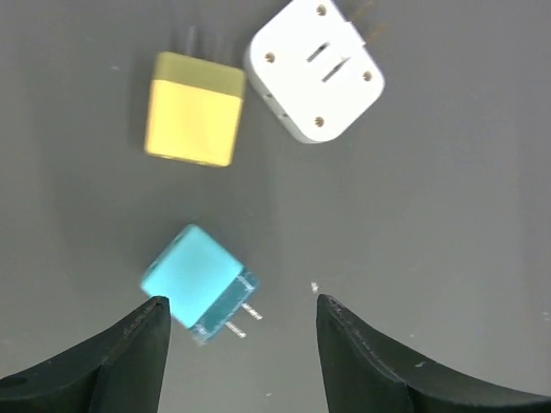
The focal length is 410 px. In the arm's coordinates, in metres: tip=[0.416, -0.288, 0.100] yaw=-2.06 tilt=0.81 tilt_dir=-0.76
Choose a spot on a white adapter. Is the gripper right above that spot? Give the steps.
White adapter: at (310, 65)
Spot straight below the gripper: (213, 282)
Gap right in the picture ≈ 0.052 m
Gap up in the picture ≈ 0.108 m
Picture right, in the arm's axes = (cos(yaw), sin(yaw)) = (cos(-2.06), sin(-2.06)) = (-0.470, -0.883)
Picture up, in the arm's axes = (-sin(yaw), cos(yaw)) = (0.883, -0.470)
Move = gap right × picture right + gap up × picture up = 0.052 × (-0.470, -0.883) + 0.108 × (0.883, -0.470) = (0.071, -0.097) m
New position = tip + move = (0.416, -0.288) + (0.071, -0.097) = (0.487, -0.385) m
Distance to move = √(0.071² + (-0.097)²) = 0.120 m
Lined up (within 0.02 m)? 0.120 ≥ 0.02, so no
